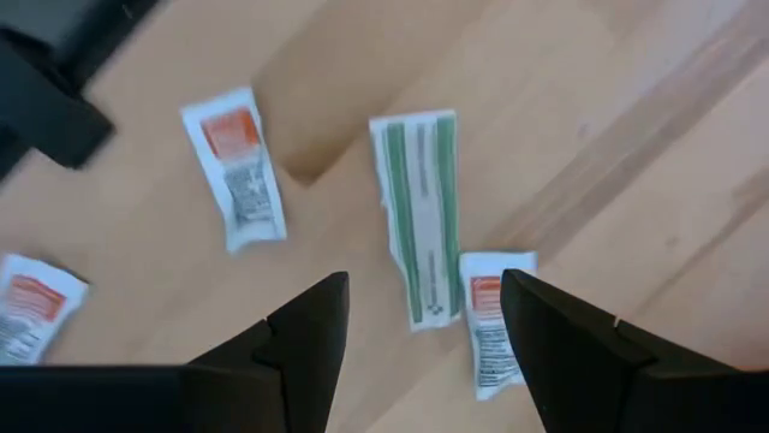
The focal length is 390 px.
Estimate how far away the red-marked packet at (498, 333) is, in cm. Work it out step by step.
True size ≈ 6.4 cm
Endpoints: (498, 251), (498, 393)
Apparent size = 393 - 251 = 142 px
Distance from the camera = focal length * true size / apparent size = 390 * 6.4 / 142 = 17.6 cm
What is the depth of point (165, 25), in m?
0.152
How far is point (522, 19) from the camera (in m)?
0.153
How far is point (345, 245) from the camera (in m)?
0.164
